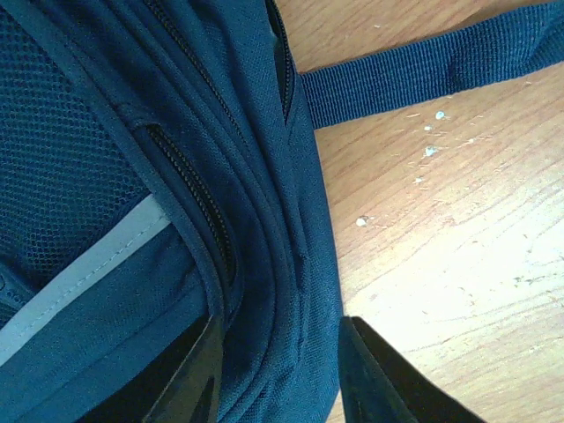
From where this photo was taken, how far away is the dark strap at (423,75) (centimeters)? Tell me briefly.
Answer: Around 14.0 centimeters.
Checking: how far is the surface at (133,256) from my camera right now (centimeters)? Tell me briefly.
Answer: 10.5 centimeters from the camera.
How far does the surface at (312,268) lie from the point of view of this shot (centimeters)? Tell me briefly.
Answer: 13.9 centimeters from the camera.
How far into the scene is the surface at (77,98), counting from the camera (centimeters)? Tell me briefly.
Answer: 9.4 centimeters.
Compute the depth of the surface at (445,118) in camera coordinates. In centimeters, please. Tell me briefly.
Answer: It's 14.3 centimeters away.
